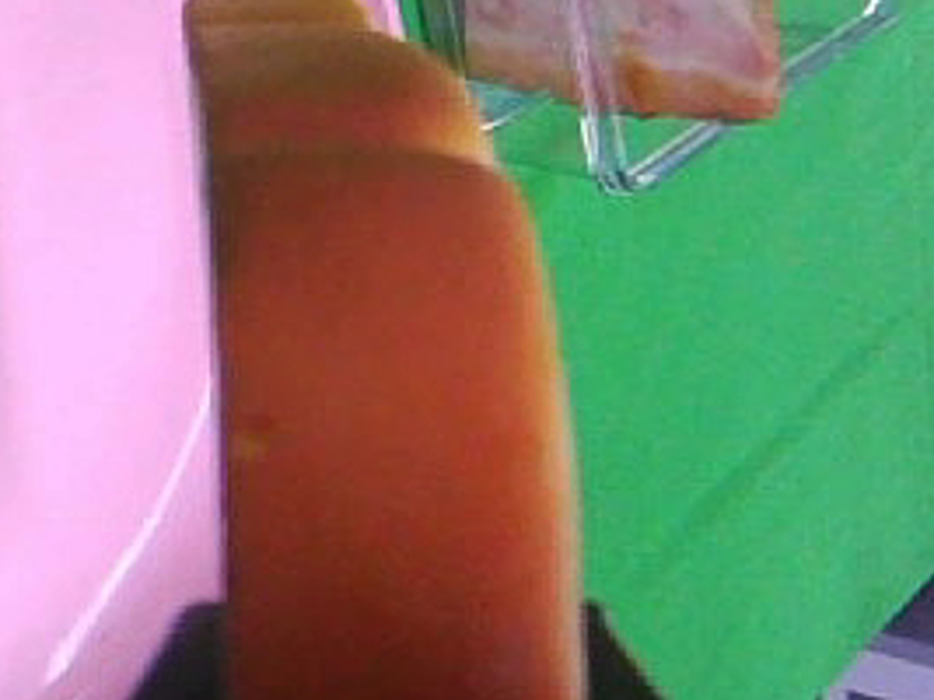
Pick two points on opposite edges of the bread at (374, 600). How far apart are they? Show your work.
True size ≈ 1.7 cm
Edge pixels: (229, 606), (578, 593)
Size in the image = sqrt((578 - 229)^2 + (606 - 593)^2) = 349 px
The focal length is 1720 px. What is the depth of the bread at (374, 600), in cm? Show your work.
Distance from the camera = focal length * true size / size in the image = 1720 * 1.7 / 349 = 8.4 cm
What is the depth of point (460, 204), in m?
0.089
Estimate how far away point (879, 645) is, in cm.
216.3
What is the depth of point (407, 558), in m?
0.082
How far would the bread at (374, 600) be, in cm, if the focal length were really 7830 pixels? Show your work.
Distance from the camera = focal length * true size / size in the image = 7830 * 1.7 / 349 = 38.1 cm
